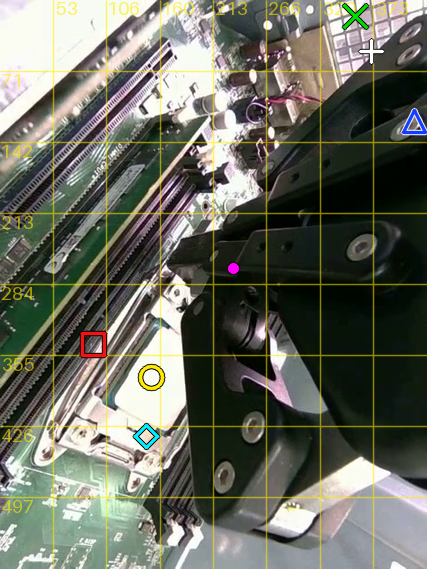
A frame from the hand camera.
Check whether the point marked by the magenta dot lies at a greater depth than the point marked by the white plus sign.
no
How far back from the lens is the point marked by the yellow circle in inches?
Looks like 6.2 inches.
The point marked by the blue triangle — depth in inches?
The camera is 2.6 inches from the point marked by the blue triangle.
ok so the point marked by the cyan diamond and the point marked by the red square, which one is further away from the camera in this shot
The point marked by the cyan diamond, it's more distant.
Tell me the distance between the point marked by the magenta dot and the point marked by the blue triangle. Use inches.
~2.3 inches
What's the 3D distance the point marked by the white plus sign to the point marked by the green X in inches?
Close to 0.6 inches.
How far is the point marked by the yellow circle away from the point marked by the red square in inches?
1.3 inches
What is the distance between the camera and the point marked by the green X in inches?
I'd say 5.9 inches.
